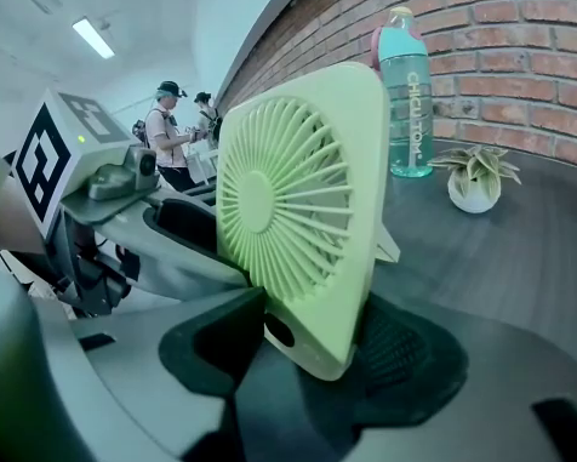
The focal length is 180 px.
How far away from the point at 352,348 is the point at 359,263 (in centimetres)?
4.7

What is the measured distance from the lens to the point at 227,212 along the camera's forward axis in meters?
0.121

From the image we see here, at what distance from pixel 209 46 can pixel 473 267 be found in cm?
274.2

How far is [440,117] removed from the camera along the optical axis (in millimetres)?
337

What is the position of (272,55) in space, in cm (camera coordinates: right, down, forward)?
(-13.4, -106.3, 82.3)

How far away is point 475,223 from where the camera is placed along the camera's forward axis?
14.1 cm

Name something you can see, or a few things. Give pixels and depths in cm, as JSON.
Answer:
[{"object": "fan", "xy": [297, 201], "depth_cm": 8.0}]

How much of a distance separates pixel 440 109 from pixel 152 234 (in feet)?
2.061

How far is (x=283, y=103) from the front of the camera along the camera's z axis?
78mm

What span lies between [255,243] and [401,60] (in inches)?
11.80

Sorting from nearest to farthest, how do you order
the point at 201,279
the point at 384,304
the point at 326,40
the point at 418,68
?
the point at 384,304 < the point at 201,279 < the point at 418,68 < the point at 326,40

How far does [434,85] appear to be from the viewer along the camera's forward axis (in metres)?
0.299

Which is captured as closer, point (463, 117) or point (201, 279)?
point (201, 279)

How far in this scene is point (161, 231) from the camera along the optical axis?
0.107m

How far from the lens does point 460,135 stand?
0.317 metres

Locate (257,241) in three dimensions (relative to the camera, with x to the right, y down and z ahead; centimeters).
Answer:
(-1.7, 0.6, 10.4)

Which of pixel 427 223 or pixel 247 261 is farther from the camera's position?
pixel 427 223

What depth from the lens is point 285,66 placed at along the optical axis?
786 millimetres
